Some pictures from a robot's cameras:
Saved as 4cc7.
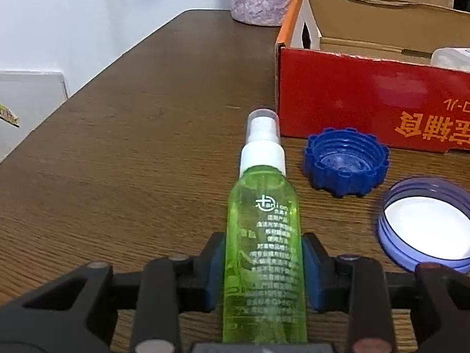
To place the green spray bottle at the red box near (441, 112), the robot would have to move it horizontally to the right in the image.
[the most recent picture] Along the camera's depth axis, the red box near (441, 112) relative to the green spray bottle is farther.
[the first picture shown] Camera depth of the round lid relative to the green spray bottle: farther.
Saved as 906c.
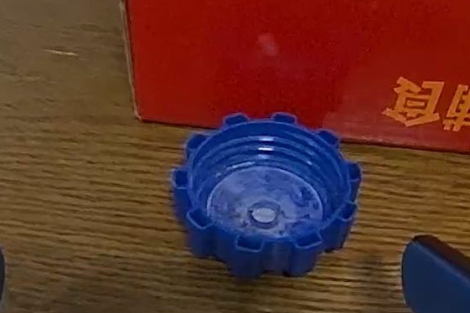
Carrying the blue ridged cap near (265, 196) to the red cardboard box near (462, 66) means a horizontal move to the right in the frame.
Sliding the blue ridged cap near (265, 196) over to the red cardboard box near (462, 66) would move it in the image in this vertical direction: up.
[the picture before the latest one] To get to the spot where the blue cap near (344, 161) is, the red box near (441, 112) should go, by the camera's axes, 74 mm left, 34 mm down and 8 mm back.
